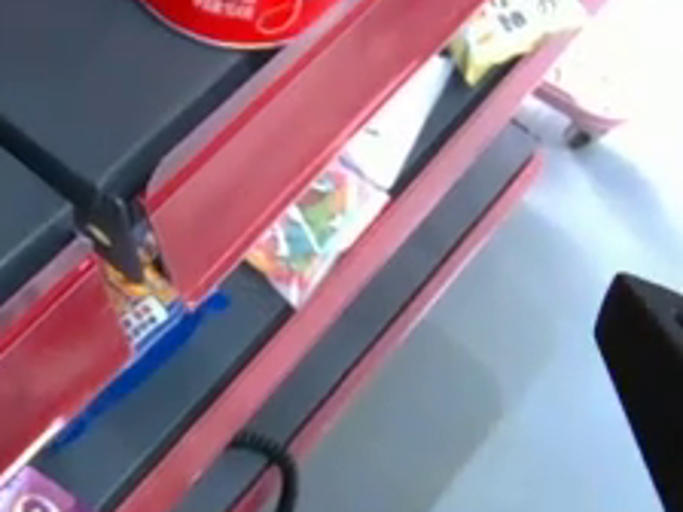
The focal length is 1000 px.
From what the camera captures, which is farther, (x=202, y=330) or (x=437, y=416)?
(x=437, y=416)

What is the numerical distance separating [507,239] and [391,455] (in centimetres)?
37.0

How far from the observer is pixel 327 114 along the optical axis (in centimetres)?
31.3

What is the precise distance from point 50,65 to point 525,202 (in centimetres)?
125.9

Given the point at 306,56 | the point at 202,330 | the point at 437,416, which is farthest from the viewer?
the point at 437,416

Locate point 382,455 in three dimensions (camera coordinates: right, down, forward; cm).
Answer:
(4.7, 24.4, 123.7)

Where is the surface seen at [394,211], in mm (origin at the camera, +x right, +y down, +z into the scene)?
(37, -32, 803)

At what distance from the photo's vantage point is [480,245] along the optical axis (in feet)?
4.46

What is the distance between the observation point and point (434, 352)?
132.7 centimetres

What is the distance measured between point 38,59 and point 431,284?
1035 mm

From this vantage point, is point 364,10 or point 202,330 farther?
point 202,330

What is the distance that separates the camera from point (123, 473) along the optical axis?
2.053 feet

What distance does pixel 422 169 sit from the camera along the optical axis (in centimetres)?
81.8

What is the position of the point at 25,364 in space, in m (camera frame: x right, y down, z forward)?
(-0.075, 0.026, 0.233)

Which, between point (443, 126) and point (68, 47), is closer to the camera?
point (68, 47)

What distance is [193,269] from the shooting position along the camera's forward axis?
0.28m

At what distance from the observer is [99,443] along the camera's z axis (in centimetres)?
62.6

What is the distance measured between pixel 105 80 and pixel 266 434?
33.69 inches

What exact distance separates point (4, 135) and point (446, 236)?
109.3 cm

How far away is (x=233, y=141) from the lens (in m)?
0.27

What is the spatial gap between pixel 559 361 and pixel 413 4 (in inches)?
43.58

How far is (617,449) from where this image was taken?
135.3 centimetres

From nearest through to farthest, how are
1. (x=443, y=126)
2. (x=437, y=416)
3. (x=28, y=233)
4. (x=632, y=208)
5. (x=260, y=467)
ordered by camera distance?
(x=28, y=233) → (x=443, y=126) → (x=260, y=467) → (x=437, y=416) → (x=632, y=208)
